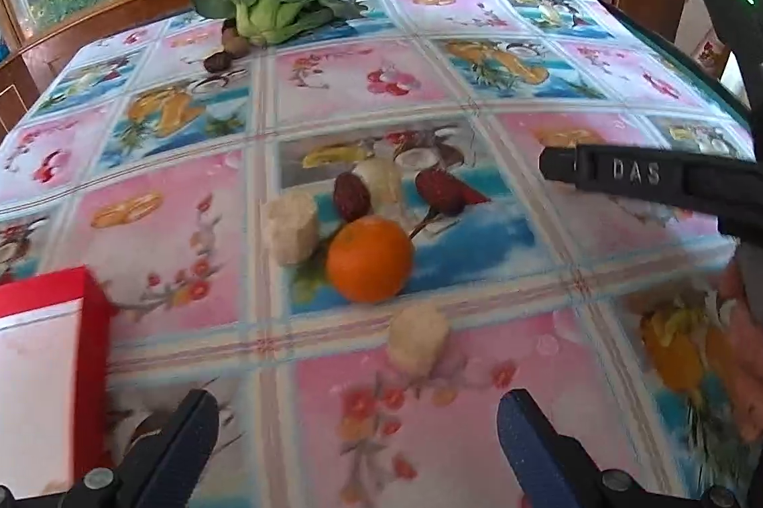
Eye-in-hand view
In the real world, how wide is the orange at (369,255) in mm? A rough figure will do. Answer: About 31 mm
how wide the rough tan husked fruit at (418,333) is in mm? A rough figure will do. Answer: About 21 mm
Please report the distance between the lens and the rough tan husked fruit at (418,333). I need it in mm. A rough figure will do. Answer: About 142 mm
